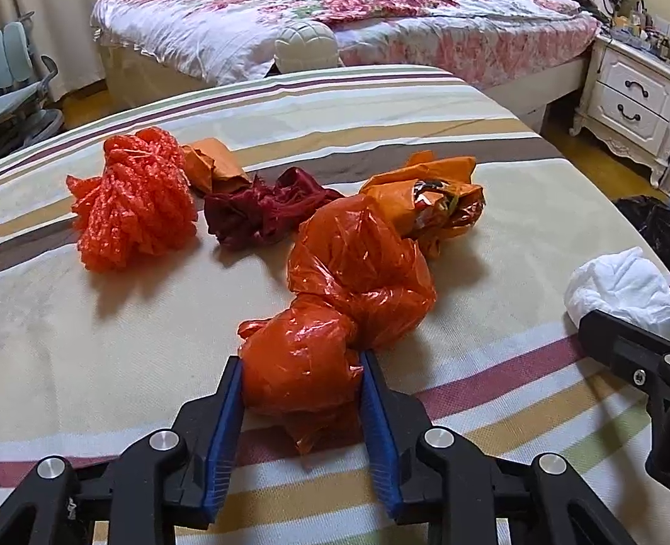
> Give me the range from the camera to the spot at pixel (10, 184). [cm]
The camera is 23.2cm from the spot at pixel (10, 184).
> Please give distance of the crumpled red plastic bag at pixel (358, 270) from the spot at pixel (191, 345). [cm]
Estimated: 7.2cm.
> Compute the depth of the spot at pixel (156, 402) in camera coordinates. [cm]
About 12.1cm.
